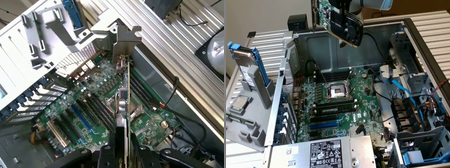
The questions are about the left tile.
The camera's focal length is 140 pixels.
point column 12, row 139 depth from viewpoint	11.9 in
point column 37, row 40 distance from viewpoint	17.7 in
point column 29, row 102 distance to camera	12.2 in
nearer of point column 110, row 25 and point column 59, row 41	point column 110, row 25
